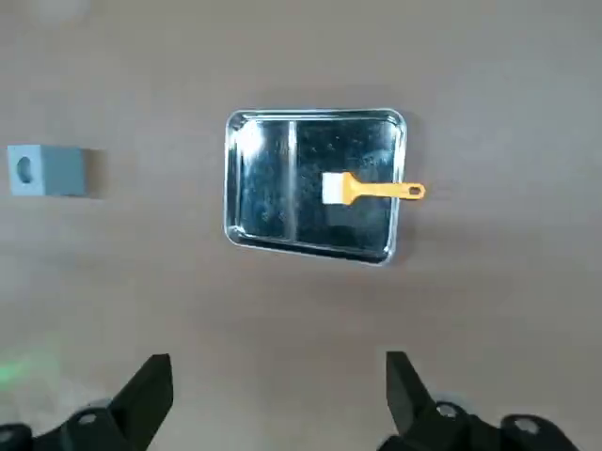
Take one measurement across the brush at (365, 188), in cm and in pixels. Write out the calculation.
Physical span ≈ 14.3 cm
Opposite edges: (322, 188), (424, 188)
Span in pixels = 424 - 322 = 102 px
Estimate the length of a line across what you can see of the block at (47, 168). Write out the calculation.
Physical span ≈ 8.6 cm
Opposite edges: (47, 146), (47, 194)
Span in pixels = 194 - 146 = 48 px
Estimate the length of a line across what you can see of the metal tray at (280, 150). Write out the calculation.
Physical span ≈ 20.6 cm
Opposite edges: (313, 255), (316, 110)
Span in pixels = √((316 - 313)² + (255 - 110)²) = 145 px
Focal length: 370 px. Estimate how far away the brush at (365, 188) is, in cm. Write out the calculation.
Distance = focal length · physical span / span in pixels = 370 · 14.3 / 102 = 51.9 cm
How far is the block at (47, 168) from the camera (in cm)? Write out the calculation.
Distance = focal length · physical span / span in pixels = 370 · 8.6 / 48 = 66.3 cm
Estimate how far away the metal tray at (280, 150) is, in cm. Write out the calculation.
Distance = focal length · physical span / span in pixels = 370 · 20.6 / 145 = 52.6 cm
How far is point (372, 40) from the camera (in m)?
0.472
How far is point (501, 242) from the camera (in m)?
0.442
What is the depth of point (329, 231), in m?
0.528
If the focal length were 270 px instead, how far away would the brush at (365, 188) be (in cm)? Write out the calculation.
Distance = focal length · physical span / span in pixels = 270 · 14.3 / 102 = 37.9 cm
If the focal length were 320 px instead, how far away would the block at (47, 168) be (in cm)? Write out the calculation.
Distance = focal length · physical span / span in pixels = 320 · 8.6 / 48 = 57.3 cm
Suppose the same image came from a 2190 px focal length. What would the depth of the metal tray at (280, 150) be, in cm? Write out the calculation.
Distance = focal length · physical span / span in pixels = 2190 · 20.6 / 145 = 311.1 cm
